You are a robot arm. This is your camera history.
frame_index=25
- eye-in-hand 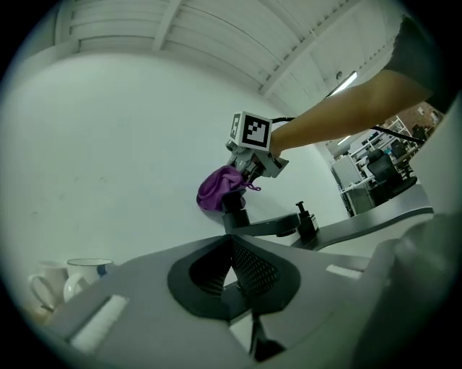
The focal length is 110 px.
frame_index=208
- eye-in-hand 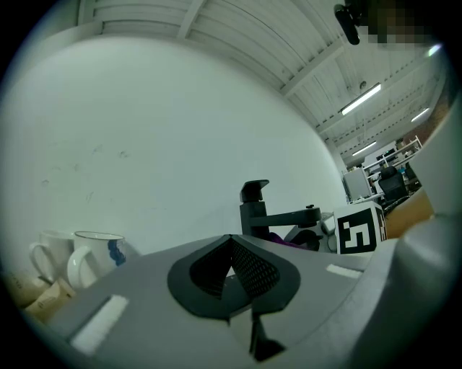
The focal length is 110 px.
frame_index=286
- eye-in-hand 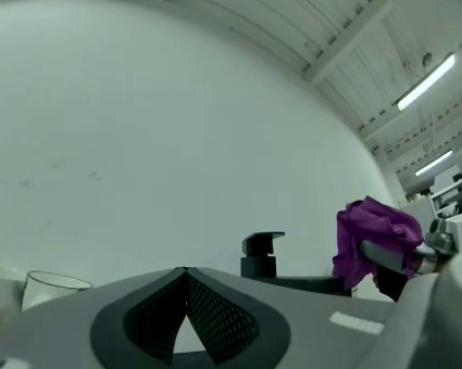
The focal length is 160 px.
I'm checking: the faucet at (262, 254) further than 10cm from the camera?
yes
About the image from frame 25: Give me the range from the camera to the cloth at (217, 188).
approx. 21.4cm
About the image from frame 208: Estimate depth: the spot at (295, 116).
approx. 127.3cm
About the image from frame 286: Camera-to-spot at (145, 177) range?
approx. 25.4cm
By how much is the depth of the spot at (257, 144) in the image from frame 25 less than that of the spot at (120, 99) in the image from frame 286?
9.6cm
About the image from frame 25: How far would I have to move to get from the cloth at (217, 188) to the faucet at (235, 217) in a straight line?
approx. 6.6cm
